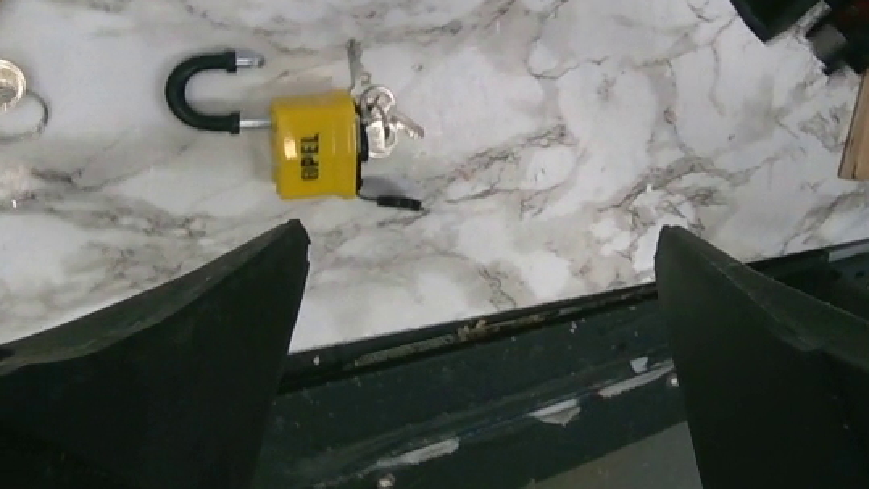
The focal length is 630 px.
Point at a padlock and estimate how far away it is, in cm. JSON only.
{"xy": [318, 136], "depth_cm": 27.7}
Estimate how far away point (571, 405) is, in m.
0.448
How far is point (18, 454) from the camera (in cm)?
6.1
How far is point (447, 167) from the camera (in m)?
0.348
